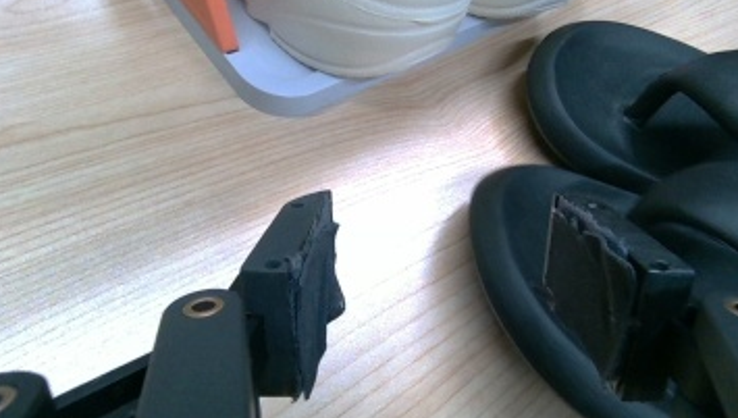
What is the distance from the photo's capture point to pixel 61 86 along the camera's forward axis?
17.0 centimetres

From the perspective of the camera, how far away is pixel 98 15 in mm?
189

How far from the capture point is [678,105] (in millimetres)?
219

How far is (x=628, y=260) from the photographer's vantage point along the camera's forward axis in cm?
7.3

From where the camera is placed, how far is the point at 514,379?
15.8cm

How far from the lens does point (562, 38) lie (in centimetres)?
22.4

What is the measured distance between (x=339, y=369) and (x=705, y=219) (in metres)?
0.119

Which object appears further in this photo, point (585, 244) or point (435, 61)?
point (435, 61)

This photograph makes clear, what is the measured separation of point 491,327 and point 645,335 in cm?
9.8

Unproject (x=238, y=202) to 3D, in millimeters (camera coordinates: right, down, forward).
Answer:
(-47, -2, 165)

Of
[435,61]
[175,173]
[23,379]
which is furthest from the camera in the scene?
[435,61]

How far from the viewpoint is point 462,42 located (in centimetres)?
23.5

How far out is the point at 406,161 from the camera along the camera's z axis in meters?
0.192

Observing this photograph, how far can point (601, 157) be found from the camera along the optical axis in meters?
0.195

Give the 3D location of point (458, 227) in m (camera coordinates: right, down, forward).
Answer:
(0.037, 0.008, 0.183)

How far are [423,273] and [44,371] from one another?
0.119 metres

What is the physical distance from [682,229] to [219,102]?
0.556 feet

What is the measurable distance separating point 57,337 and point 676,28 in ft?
1.271

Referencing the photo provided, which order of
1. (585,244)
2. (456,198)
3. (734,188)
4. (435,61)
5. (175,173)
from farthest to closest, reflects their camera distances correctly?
(435,61)
(456,198)
(175,173)
(734,188)
(585,244)

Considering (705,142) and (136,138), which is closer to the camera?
(136,138)

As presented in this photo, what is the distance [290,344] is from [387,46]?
0.424 feet

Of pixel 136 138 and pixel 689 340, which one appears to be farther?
pixel 136 138

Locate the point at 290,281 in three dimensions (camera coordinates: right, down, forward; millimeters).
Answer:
(-13, 12, 73)
